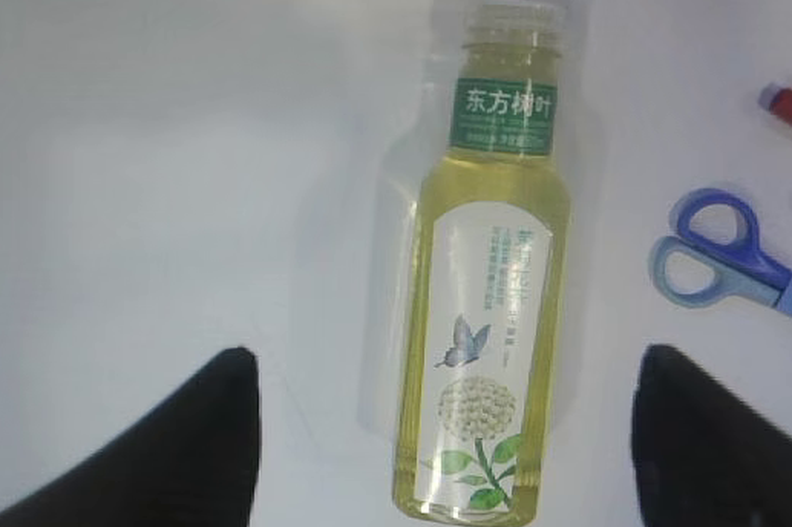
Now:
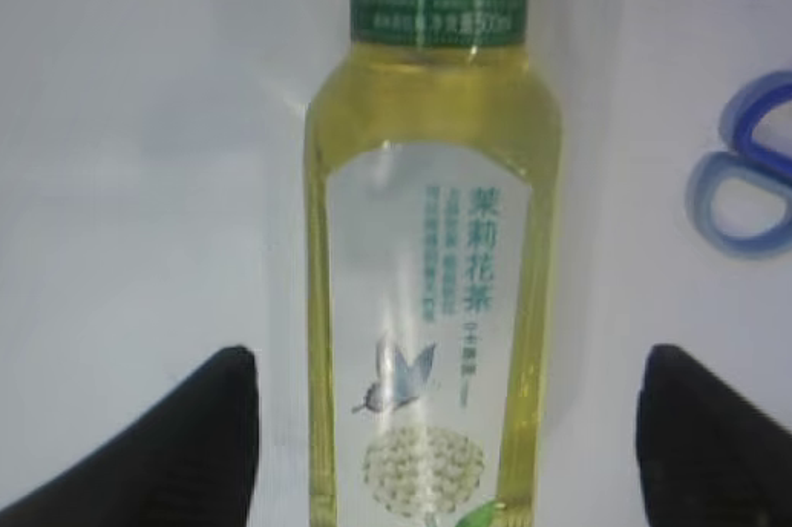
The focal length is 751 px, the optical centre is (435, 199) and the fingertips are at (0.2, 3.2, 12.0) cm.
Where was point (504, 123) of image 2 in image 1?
[538, 196]
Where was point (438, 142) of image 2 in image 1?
[500, 202]
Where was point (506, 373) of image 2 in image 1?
[532, 347]
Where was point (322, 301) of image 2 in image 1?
[423, 294]
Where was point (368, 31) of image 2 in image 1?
[462, 142]
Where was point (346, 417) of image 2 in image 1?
[431, 370]
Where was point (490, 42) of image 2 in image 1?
[532, 152]
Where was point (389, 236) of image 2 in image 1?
[468, 255]
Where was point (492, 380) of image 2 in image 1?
[523, 351]
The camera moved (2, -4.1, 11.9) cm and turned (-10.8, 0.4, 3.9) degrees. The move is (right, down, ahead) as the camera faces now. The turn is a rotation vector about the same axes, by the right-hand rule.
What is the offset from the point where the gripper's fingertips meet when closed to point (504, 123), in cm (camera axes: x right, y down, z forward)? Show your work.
In image 1: (538, 196)
Lens distortion: small
With the camera's turn undone = (538, 196) rotated by (10.8, -0.4, -3.9) degrees = (529, 46)
Disparity in y = 46 - 123 = -77 px
Pixels from centre = 46 - 199 = -153 px
Depth = (focal length * move down - pixels from centre * move ahead) / disparity = (751 * (-4.1) - (-153) * 11.9) / (-77) = (-3079.1 - (-1820.7)) / (-77) = -1258.4 / (-77) = 16.3 cm
Right of the camera = (x - centre x) * depth / focal length = (504 - 435) * 16.3 / 751 = 1.5 cm
Down from the camera = (y - centre y) * depth / focal length = (123 - 199) * 16.3 / 751 = -1.6 cm
From the fingertips = (right, down, depth) - fingertips = (1.5, -1.6, 16.3) - (0.2, 3.2, 12.0) = (1.3, -4.8, 4.3) cm
Would closing now pinch that exact spot? no
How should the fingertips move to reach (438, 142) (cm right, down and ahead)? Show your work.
In image 1: (500, 202)
Lens distortion: small
With the camera's turn undone = (500, 202) rotated by (10.8, -0.4, -3.9) degrees = (491, 55)
Disparity in y = 55 - 142 = -87 px
Pixels from centre = 55 - 199 = -144 px
Depth = (focal length * move down - pixels from centre * move ahead) / disparity = (751 * (-4.1) - (-144) * 11.9) / (-87) = (-3079.1 - (-1713.6)) / (-87) = -1365.5 / (-87) = 15.7 cm
Right of the camera = (x - centre x) * depth / focal length = (438 - 435) * 15.7 / 751 = 0.1 cm
Down from the camera = (y - centre y) * depth / focal length = (142 - 199) * 15.7 / 751 = -1.2 cm
From the fingertips = (right, down, depth) - fingertips = (0.1, -1.2, 15.7) - (0.2, 3.2, 12.0) = (-0.1, -4.4, 3.7) cm
Would closing now pinch that exact spot? no
